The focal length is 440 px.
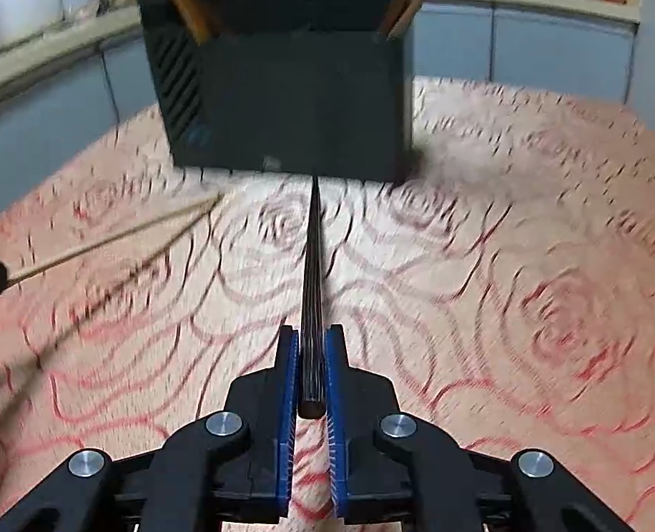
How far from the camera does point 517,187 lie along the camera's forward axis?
1.037 ft

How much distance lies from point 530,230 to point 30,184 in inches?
32.81

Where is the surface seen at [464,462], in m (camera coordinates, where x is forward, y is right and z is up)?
(0.066, 0.023, -0.033)

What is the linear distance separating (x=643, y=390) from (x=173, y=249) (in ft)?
0.949

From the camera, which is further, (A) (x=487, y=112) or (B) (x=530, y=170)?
(A) (x=487, y=112)

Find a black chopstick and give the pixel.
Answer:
(312, 279)

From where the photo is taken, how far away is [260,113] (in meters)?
0.318

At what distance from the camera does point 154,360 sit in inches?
8.19

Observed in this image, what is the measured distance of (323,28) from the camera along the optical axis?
299 mm

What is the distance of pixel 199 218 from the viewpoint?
0.307 m

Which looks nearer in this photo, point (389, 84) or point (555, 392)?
point (555, 392)

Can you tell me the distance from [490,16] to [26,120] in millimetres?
1060

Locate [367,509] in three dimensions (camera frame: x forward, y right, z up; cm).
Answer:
(6.4, 0.7, -4.0)

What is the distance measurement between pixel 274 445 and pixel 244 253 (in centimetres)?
20.5

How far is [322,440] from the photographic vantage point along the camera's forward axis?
0.172 meters

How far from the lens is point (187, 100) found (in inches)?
12.95

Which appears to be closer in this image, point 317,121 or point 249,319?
point 249,319

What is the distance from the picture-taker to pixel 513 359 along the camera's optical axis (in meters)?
0.196
